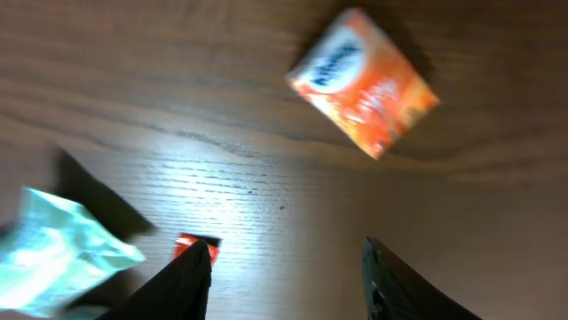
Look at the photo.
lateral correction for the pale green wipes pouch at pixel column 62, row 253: Left.
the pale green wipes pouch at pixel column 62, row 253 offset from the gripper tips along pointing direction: 75 millimeters.
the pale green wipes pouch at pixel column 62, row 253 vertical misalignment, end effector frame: Down: 67 millimeters.
